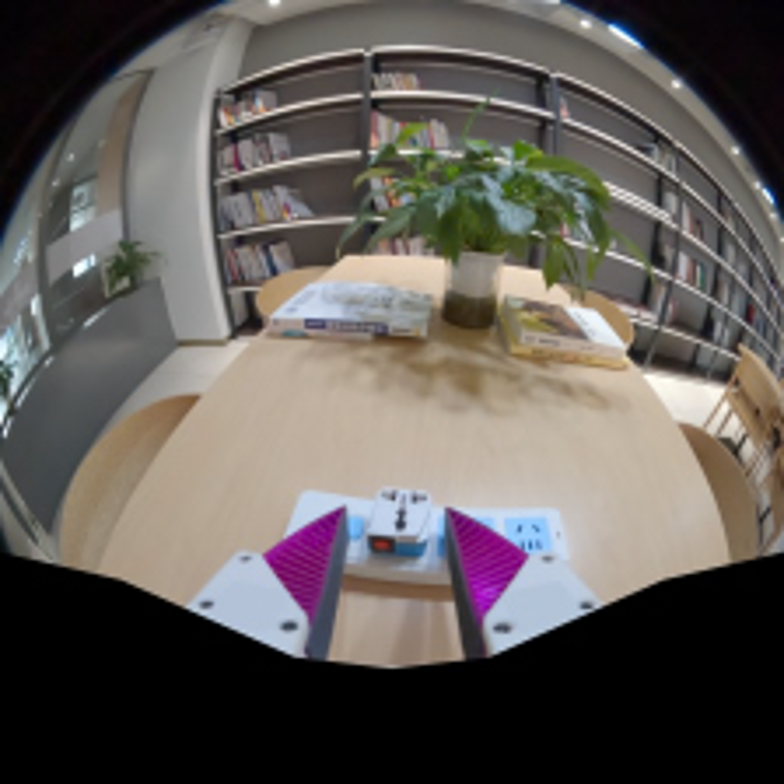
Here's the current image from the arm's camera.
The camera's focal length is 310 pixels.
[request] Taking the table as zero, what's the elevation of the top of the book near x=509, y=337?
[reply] Approximately 0.019 meters
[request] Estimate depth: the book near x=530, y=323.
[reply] Approximately 0.432 meters
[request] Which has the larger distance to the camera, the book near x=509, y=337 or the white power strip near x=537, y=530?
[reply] The book
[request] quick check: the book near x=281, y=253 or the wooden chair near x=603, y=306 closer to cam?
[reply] The wooden chair
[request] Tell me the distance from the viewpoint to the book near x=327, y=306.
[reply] Approximately 0.488 meters
